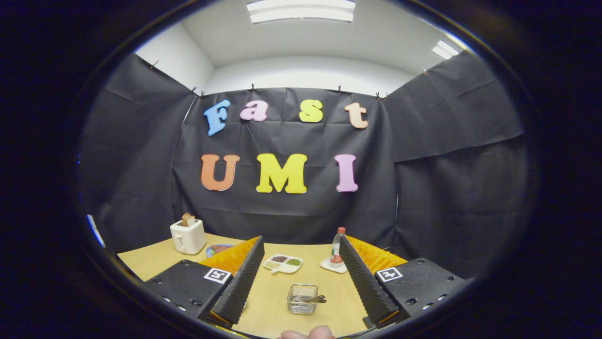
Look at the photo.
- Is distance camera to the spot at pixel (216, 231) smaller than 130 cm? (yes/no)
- yes
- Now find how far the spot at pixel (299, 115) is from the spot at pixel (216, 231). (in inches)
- 49.5 in
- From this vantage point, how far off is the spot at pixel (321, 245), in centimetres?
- 82.1 cm
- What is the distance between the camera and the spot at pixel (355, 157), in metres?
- 1.119 m
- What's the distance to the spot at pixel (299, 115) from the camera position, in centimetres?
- 118.1 cm
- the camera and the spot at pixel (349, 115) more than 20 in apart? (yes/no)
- yes
